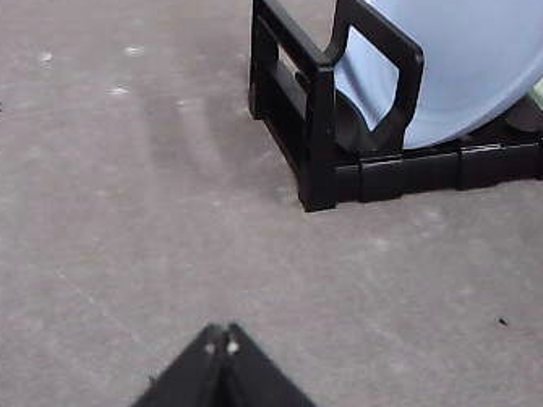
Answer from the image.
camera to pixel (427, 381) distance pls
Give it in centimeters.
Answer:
28.2 centimeters
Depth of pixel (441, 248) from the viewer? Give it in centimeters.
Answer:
35.2 centimeters
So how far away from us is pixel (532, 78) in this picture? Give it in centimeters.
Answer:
32.8 centimeters
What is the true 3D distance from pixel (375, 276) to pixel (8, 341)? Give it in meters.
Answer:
0.159 meters
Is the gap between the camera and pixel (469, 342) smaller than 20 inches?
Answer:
yep
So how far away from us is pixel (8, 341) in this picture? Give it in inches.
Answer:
11.3 inches
